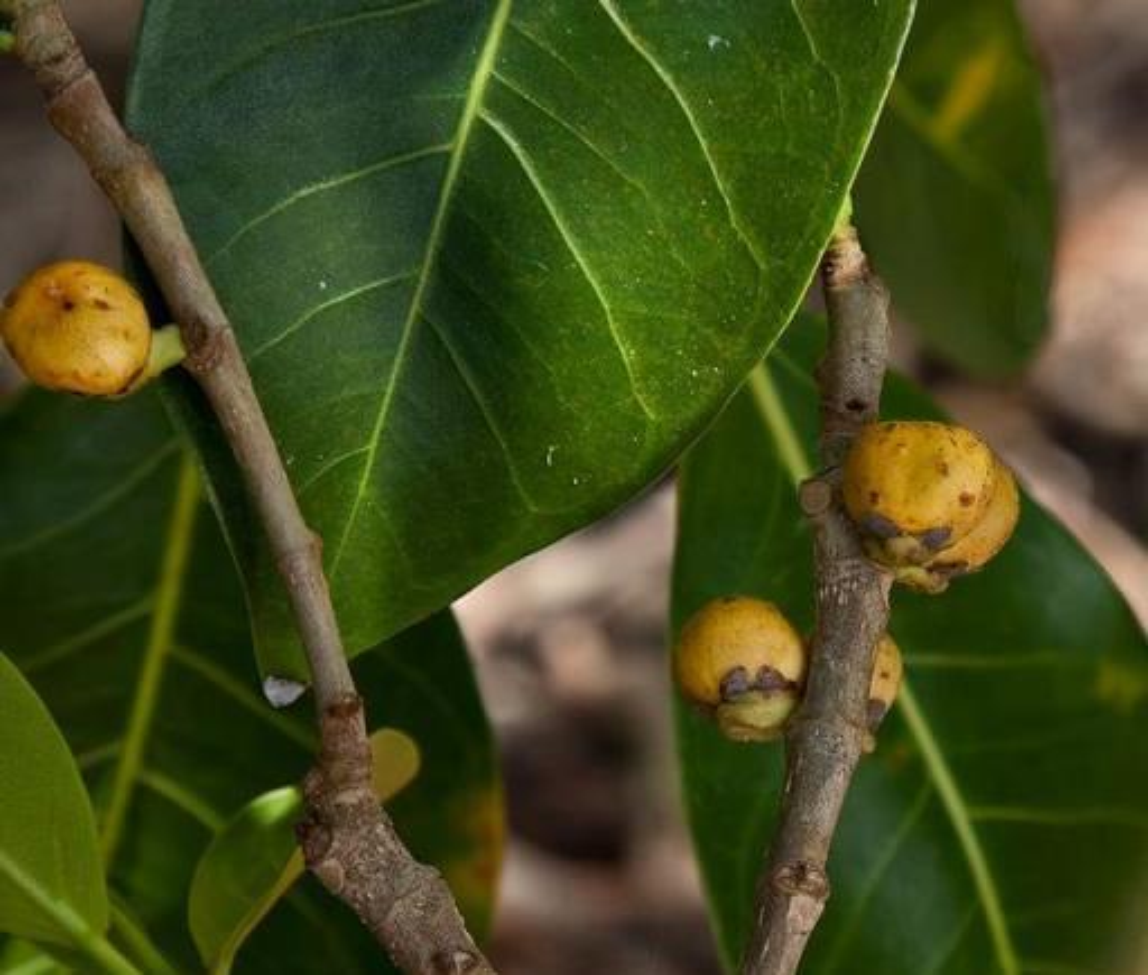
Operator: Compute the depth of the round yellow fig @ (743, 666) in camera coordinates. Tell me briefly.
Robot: Estimated at 25.3 cm.
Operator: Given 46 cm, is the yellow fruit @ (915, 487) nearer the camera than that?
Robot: Yes.
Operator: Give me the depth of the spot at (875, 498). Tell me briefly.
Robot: Roughly 24.4 cm from the viewpoint.
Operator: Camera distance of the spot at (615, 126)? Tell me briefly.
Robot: Roughly 25.8 cm from the viewpoint.
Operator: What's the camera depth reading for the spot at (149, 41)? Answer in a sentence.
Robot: The camera is 25.8 cm from the spot at (149, 41).
